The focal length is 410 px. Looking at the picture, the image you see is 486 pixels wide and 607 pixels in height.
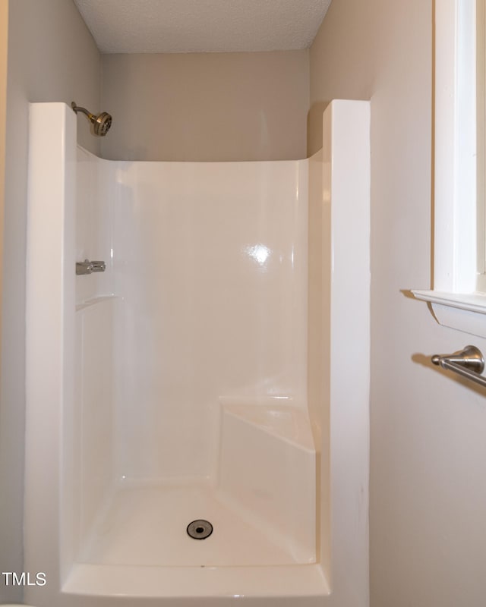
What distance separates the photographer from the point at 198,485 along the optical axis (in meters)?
1.92

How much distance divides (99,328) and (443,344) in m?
1.32

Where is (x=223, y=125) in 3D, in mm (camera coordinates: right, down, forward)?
(-103, -945, 2168)

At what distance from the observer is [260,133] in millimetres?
2162

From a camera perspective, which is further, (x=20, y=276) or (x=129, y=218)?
(x=129, y=218)

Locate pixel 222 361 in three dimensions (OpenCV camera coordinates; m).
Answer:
(-0.10, 0.28, 1.96)

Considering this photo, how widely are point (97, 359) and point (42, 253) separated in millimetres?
565

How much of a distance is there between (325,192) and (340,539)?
1080 mm

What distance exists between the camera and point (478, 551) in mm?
716

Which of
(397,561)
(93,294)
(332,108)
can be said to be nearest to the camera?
(397,561)

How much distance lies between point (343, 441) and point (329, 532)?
0.91ft

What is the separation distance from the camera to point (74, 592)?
122cm

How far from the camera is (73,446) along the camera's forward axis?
4.38 feet

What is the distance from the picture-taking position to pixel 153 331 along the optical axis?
1.96 metres

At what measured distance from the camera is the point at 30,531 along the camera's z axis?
4.04ft

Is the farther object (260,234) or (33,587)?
(260,234)

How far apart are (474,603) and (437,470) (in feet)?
0.74

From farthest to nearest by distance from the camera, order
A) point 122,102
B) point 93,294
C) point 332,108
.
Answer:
point 122,102
point 93,294
point 332,108

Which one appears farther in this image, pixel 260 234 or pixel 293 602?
pixel 260 234

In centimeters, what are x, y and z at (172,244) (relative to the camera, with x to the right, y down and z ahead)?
(-33, -28, 195)

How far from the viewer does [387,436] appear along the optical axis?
1113mm

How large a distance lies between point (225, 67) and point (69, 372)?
1.76m

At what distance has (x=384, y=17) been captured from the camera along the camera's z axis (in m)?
1.11
